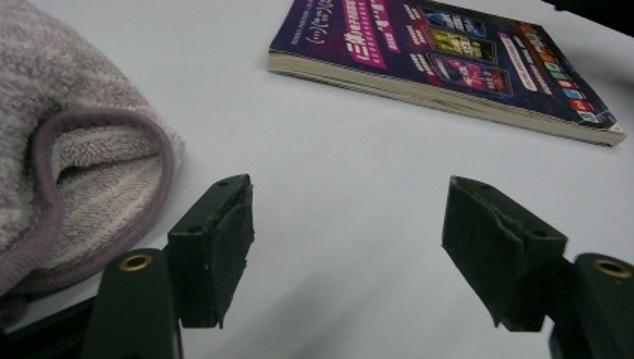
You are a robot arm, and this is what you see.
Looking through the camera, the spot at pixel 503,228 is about 2.9 inches away.
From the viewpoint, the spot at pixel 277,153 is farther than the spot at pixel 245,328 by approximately 2.3 inches.
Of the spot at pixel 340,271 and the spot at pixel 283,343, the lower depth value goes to the spot at pixel 283,343.
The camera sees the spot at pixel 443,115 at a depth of 9.0 inches.
